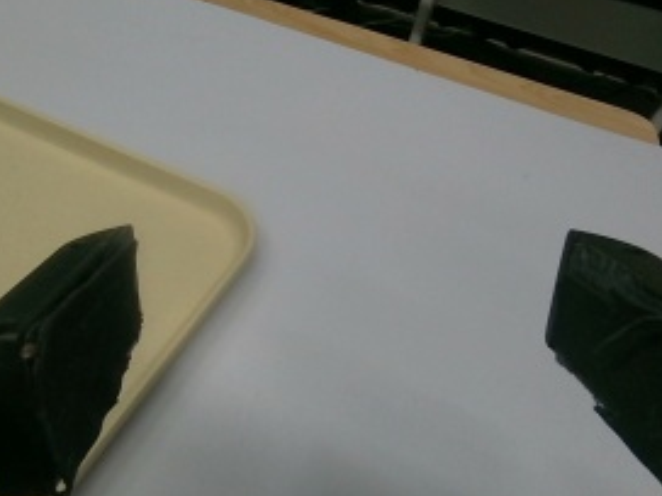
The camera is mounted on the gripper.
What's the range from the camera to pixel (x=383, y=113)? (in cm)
Approximately 37.1 cm.
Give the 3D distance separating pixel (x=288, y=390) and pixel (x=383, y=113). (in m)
Approximately 0.228 m.
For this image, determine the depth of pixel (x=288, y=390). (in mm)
Approximately 208 mm.
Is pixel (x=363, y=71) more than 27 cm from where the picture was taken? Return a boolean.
True
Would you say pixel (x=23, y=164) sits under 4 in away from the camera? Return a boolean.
False
